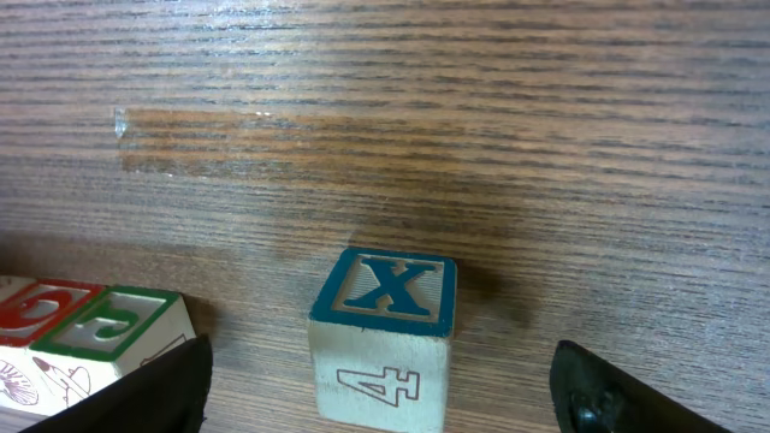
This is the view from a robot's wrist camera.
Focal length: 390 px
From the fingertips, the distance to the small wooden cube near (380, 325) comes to 22 mm.
